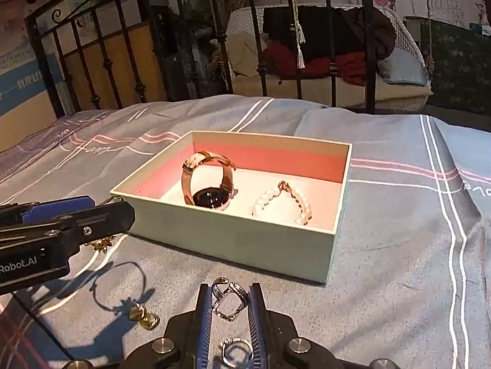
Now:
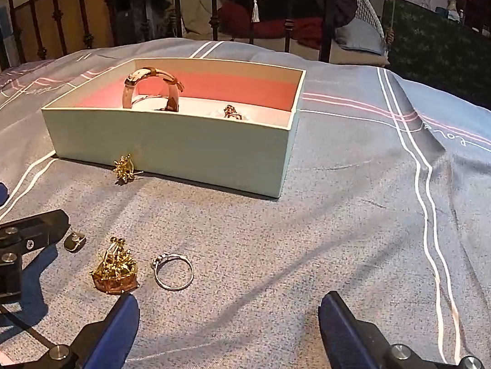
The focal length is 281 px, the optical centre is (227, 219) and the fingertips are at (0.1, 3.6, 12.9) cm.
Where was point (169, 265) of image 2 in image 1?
[233, 348]
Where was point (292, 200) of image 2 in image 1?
[338, 285]
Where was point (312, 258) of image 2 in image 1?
[348, 342]
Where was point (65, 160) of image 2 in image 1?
[135, 238]
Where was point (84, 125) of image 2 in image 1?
[151, 213]
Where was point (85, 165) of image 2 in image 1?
[154, 245]
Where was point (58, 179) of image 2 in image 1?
[130, 257]
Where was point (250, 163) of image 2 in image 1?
[301, 257]
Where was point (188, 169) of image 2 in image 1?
[247, 258]
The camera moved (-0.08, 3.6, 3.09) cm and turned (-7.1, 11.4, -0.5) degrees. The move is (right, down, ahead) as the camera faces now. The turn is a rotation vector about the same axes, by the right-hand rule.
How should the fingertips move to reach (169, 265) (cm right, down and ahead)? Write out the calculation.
Match in image 1: (233, 348)
Lens distortion: too large to triangulate
Estimated depth ≈ 13.8 cm
Right of the camera = (x - centre x) · depth / focal length = (169 - 227) · 13.8 / 281 = -2.8 cm
Down from the camera = (y - centre y) · depth / focal length = (265 - 219) · 13.8 / 281 = 2.3 cm
Offset = (right, down, depth) - fingertips = (-2.8, 2.3, 13.8) - (0.1, 3.6, 12.9) = (-2.9, -1.3, 0.9) cm
Between the fingers? maybe
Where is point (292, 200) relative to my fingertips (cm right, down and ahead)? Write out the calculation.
Match in image 1: (338, 285)
Lens distortion: too large to triangulate
Estimated depth ≈ 17.4 cm
Right of the camera = (x - centre x) · depth / focal length = (292 - 227) · 17.4 / 281 = 4.0 cm
Down from the camera = (y - centre y) · depth / focal length = (200 - 219) · 17.4 / 281 = -1.2 cm
Offset = (right, down, depth) - fingertips = (4.0, -1.2, 17.4) - (0.1, 3.6, 12.9) = (3.9, -4.8, 4.5) cm
Between the fingers? no
